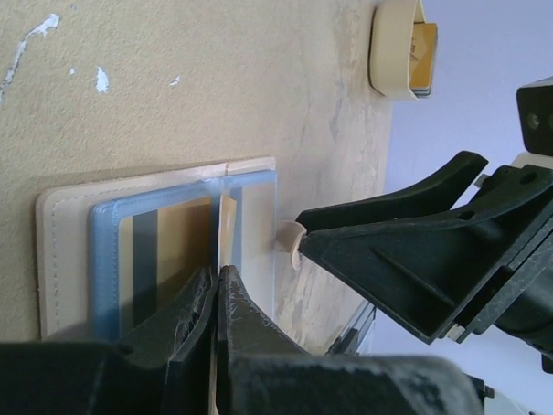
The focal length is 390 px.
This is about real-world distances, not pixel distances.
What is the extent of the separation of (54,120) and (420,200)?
21.2cm

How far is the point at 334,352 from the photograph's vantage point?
1.556 feet

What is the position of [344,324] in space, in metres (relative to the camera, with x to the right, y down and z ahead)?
(0.088, 0.154, 0.530)

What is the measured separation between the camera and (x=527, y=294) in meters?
0.217

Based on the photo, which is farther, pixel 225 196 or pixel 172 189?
pixel 225 196

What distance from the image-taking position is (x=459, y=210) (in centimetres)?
20.1

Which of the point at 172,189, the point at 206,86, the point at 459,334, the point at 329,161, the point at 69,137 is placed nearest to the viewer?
the point at 69,137

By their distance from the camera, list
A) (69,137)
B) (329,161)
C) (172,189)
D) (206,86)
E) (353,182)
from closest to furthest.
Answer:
(69,137), (172,189), (206,86), (329,161), (353,182)

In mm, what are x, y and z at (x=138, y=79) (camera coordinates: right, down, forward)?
(-47, -44, 130)

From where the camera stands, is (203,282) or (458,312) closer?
(203,282)

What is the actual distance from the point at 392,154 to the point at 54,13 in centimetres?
66.8

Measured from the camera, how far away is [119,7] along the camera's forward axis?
118mm

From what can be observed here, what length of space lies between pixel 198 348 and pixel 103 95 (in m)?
0.084

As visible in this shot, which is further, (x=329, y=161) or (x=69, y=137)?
(x=329, y=161)

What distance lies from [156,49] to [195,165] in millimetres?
50

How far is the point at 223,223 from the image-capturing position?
0.181 m

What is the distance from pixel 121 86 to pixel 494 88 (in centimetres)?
66.9

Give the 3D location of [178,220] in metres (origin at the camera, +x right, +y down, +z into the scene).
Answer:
(-0.039, 0.005, 0.152)

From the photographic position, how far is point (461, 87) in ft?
2.177

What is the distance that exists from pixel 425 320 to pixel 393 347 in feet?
1.939

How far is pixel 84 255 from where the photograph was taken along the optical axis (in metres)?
0.116

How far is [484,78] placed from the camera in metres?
0.651

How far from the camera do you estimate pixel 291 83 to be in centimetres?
25.4
